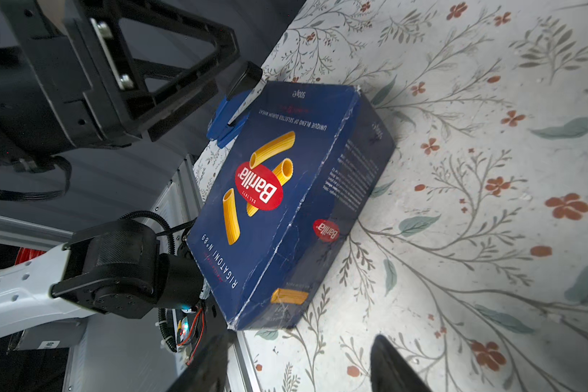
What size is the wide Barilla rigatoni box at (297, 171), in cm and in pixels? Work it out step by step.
True size ≈ 19.5 cm
Edges: (222, 312), (345, 85)
Apparent size = √((345 − 222)² + (312 − 85)²) = 258 px
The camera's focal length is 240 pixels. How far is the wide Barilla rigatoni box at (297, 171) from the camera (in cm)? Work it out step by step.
Depth = focal length × true size ÷ apparent size = 240 × 19.5 ÷ 258 = 18.1 cm
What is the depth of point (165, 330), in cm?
36.7
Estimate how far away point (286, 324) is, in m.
0.224
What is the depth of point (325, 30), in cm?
35.7
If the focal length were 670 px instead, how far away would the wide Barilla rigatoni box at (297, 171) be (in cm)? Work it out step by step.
Depth = focal length × true size ÷ apparent size = 670 × 19.5 ÷ 258 = 50.6 cm
